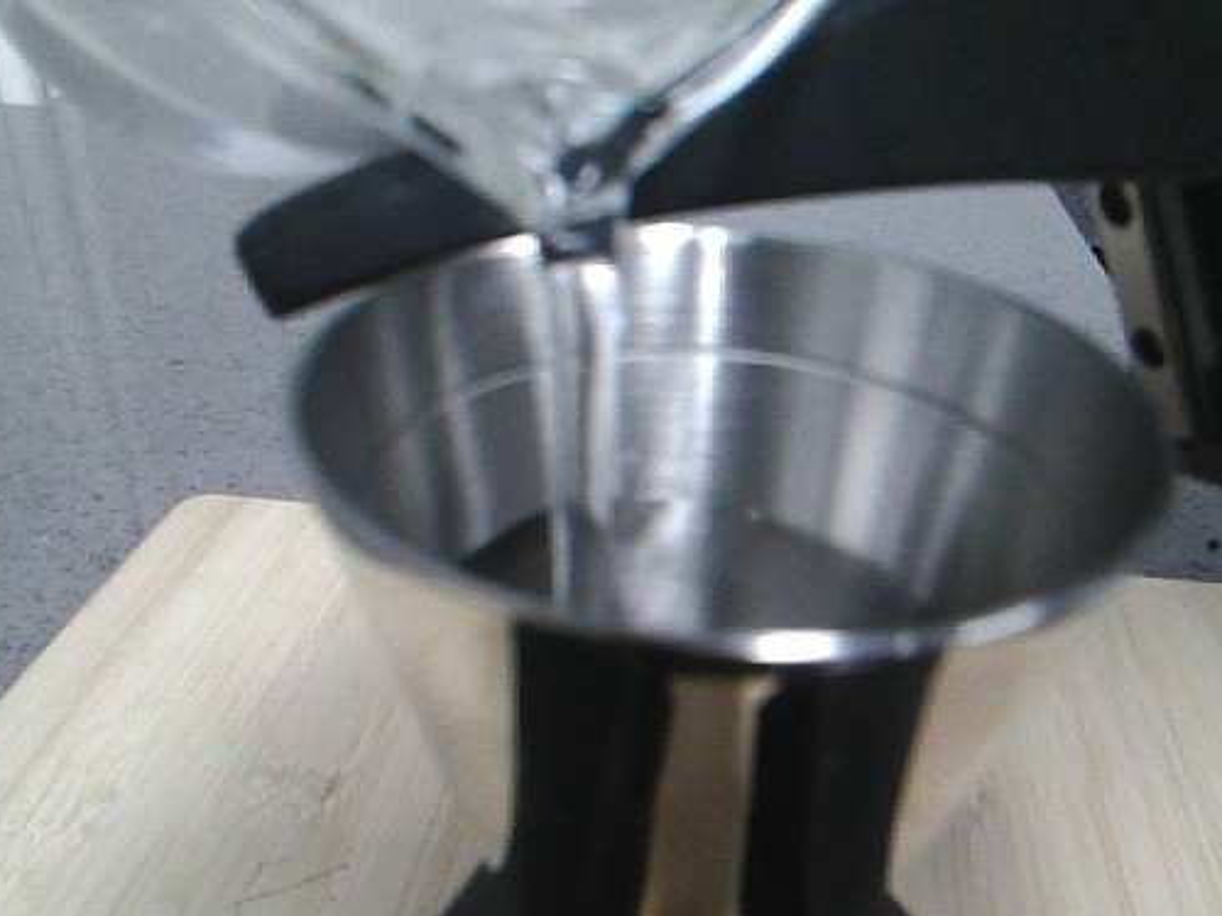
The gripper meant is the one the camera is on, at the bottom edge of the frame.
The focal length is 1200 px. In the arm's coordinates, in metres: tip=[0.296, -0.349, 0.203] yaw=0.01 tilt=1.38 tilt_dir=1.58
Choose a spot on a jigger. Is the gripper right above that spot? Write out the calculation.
Jigger: pixel (855, 471)
Spot straight below the gripper: (670, 881)
Error right in the picture: about 0.012 m
Error up in the picture: about -0.008 m, ignoring height (the point only appears above the landing spot because of the viewpoint)
Picture right, in the arm's axes = (cos(yaw), sin(yaw)) = (cos(0.01), sin(0.01)) = (1.000, 0.010)
Picture up, in the arm's axes = (-sin(yaw), cos(yaw)) = (-0.010, 1.000)
Move = error right * picture right + error up * picture up = 0.012 * (1.000, 0.010) + (-0.008) * (-0.010, 1.000) = (0.012, -0.008) m
New position = tip + move = (0.296, -0.349) + (0.012, -0.008) = (0.308, -0.357) m
Length of the move = sqrt(0.012^2 + (-0.008)^2) = 0.014 m
Lined up (within 0.02 m)? 0.014 < 0.02, so yes
